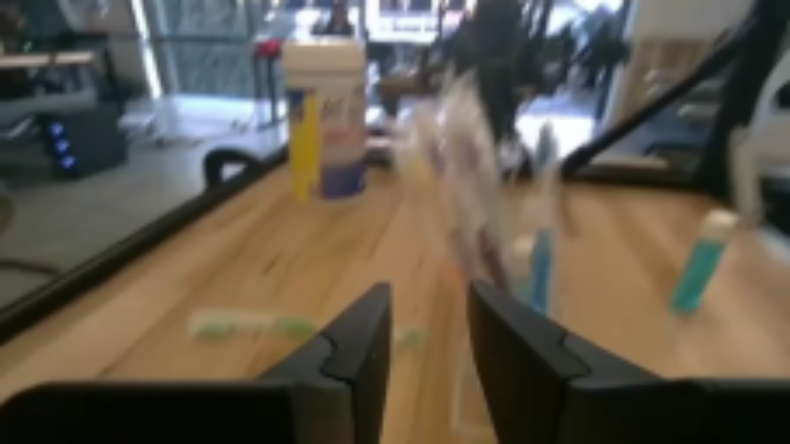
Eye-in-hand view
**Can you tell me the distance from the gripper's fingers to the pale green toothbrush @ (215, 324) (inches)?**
11.4

